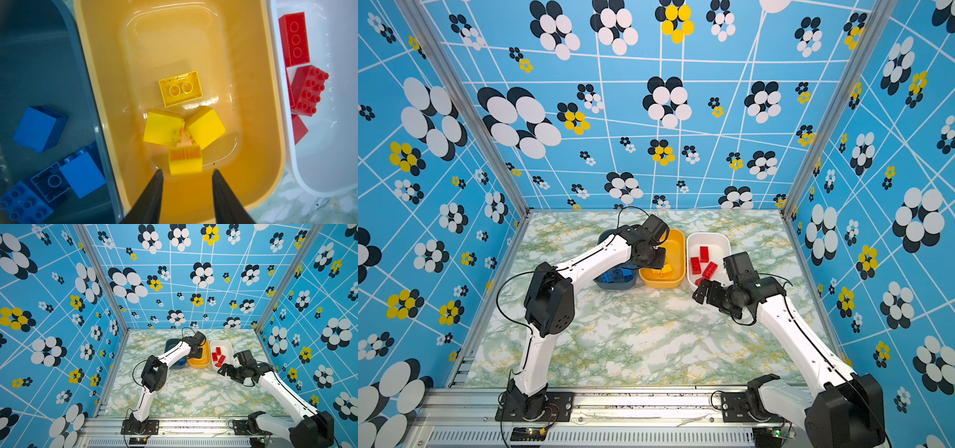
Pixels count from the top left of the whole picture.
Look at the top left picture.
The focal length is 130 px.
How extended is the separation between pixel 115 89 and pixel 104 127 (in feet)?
0.128

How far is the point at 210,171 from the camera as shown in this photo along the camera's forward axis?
0.178 m

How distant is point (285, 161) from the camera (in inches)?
5.41

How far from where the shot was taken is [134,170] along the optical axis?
0.422 feet

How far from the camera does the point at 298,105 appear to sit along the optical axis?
18.0 cm

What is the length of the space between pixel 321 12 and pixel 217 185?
28.7cm

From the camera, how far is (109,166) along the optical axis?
0.104 meters

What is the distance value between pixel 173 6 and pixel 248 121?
17.4cm

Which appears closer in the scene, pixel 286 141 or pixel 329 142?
pixel 286 141

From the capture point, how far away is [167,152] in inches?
6.90

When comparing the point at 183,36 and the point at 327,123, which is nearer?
the point at 183,36

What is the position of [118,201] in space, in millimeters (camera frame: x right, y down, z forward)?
(-58, 78, 107)

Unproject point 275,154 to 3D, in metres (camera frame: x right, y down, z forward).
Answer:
(0.095, 0.050, 0.134)

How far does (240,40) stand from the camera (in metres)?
0.153

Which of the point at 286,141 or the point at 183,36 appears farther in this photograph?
the point at 183,36

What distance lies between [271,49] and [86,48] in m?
0.160

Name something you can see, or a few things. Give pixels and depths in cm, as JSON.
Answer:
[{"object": "yellow-orange tub", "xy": [257, 96], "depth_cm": 14.4}]

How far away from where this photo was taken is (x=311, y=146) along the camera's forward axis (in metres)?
0.207
